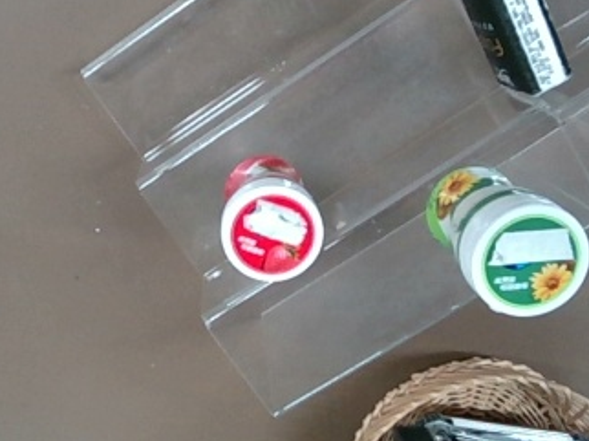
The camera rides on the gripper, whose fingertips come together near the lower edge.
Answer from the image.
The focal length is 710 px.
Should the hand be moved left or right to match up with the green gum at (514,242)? right
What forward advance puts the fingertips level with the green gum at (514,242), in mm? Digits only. 162
